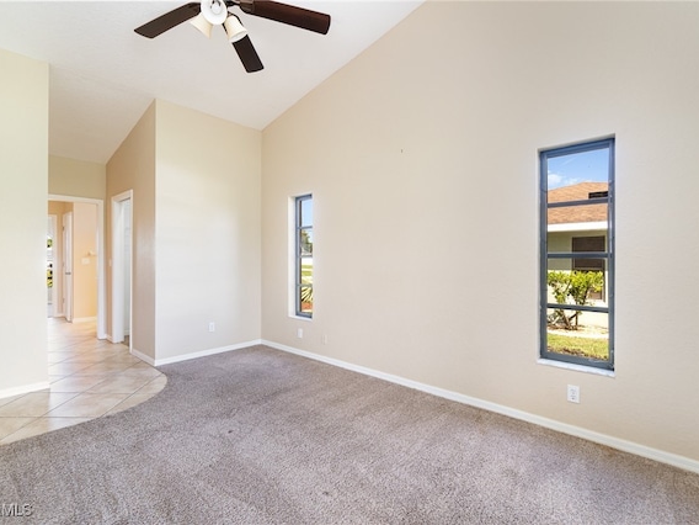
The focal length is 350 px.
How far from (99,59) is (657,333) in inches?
212

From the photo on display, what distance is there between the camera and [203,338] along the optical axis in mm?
4653

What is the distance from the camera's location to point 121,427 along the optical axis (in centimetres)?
266

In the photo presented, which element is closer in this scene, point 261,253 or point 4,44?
point 4,44

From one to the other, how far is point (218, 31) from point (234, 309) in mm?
3415

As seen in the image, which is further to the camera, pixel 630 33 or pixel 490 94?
pixel 490 94

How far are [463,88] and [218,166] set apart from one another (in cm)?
332

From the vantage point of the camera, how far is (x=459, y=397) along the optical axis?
3234mm

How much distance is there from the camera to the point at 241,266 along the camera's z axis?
5.13 metres

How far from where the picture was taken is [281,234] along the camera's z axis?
16.6ft

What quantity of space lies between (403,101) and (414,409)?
303 cm

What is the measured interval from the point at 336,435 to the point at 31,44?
14.6ft

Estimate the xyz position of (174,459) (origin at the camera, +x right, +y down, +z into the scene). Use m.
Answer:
(-1.15, 1.29, 2.24)

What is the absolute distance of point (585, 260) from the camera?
2.74 metres

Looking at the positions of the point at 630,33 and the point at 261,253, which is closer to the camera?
the point at 630,33

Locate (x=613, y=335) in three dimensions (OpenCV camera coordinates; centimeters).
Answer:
(192, 54, 258)

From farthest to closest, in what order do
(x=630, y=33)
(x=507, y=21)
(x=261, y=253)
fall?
1. (x=261, y=253)
2. (x=507, y=21)
3. (x=630, y=33)

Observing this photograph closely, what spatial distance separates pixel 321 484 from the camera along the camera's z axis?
201 centimetres

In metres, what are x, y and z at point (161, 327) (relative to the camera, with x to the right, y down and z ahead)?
(-2.34, 0.81, 4.26)

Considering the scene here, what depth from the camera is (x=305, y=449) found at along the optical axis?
2.39 metres

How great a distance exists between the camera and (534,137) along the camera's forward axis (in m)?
2.83

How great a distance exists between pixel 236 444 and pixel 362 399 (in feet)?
4.07

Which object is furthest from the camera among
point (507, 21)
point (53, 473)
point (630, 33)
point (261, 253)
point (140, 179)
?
point (261, 253)
